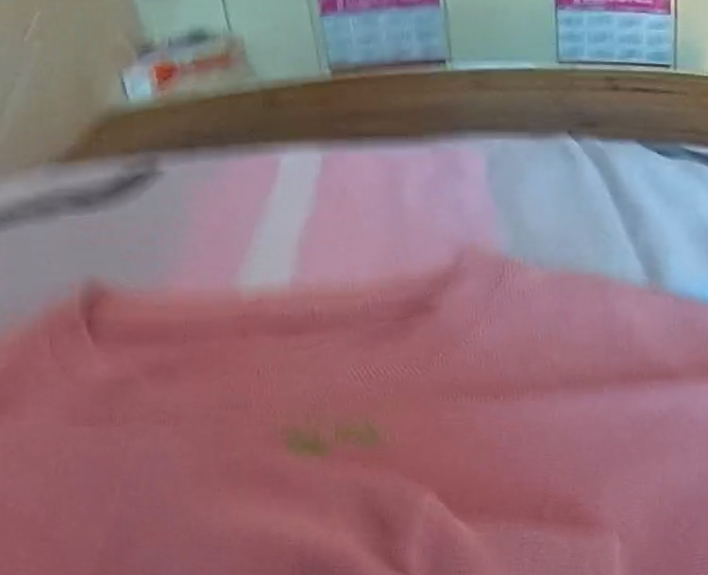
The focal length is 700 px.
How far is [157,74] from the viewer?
200.5 centimetres

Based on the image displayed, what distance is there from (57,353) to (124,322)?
1.26 inches

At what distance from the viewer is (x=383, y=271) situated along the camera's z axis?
0.302 m

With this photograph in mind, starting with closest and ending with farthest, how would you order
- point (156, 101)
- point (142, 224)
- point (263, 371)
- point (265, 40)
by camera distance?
point (263, 371) < point (142, 224) < point (156, 101) < point (265, 40)

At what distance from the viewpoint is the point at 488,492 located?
7.45 inches

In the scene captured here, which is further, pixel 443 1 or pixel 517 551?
pixel 443 1

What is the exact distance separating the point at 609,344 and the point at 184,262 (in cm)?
20.2

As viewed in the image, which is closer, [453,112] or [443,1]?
[453,112]

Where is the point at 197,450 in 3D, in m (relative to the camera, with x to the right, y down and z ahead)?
(-0.050, 0.052, 0.218)

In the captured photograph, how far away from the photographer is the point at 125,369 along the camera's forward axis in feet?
0.863

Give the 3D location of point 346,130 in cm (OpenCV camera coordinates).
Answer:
(-1.4, -33.8, 148.6)

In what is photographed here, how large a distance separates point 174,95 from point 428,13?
2.712 feet

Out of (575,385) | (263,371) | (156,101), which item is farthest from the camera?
(156,101)

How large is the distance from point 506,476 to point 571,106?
1.436 metres

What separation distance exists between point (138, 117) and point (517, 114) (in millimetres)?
1001

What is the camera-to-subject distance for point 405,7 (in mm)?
2132

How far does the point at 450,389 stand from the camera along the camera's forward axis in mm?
227

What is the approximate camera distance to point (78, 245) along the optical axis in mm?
375

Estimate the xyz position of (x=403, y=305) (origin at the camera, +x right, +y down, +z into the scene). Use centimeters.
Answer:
(1.9, 0.7, 27.2)

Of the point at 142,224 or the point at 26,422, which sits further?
the point at 142,224

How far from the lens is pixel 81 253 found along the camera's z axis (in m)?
0.366

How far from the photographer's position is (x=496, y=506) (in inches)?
7.27

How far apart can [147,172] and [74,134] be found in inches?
57.96
